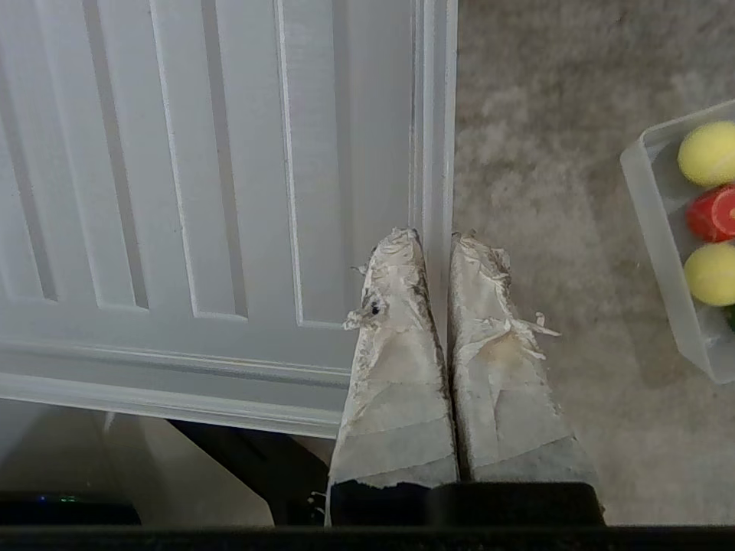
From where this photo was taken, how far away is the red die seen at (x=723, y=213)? It's 47.8 cm away.
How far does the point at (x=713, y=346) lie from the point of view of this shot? 52.7 cm from the camera.
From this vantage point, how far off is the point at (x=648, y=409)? That's 54.8 cm.
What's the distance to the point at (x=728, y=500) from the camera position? The depth is 53.8 cm.
